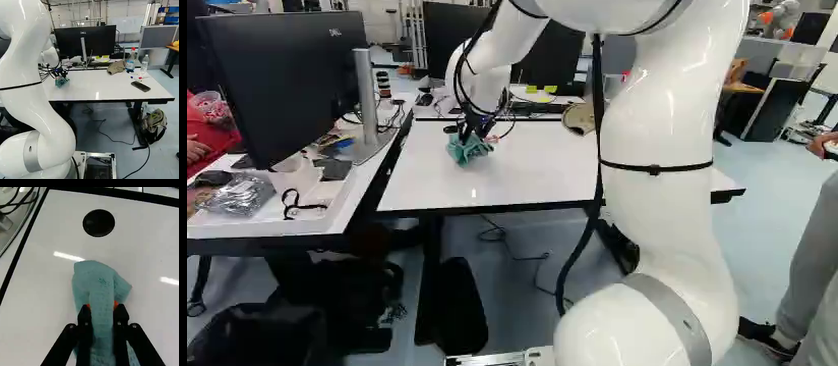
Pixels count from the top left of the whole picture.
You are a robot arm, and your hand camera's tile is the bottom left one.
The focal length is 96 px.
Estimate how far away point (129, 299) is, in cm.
22.5
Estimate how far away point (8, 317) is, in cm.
22.7
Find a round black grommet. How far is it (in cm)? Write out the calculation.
Pixel: (98, 223)
Endpoints: (82, 223), (114, 223)
Apparent span = 114 - 82 = 32 px
Physical span ≈ 9.0 cm
Distance from the camera = focal length × physical span / apparent span = 96 × 9.0 / 32 = 27.0 cm
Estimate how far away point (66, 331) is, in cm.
11.6
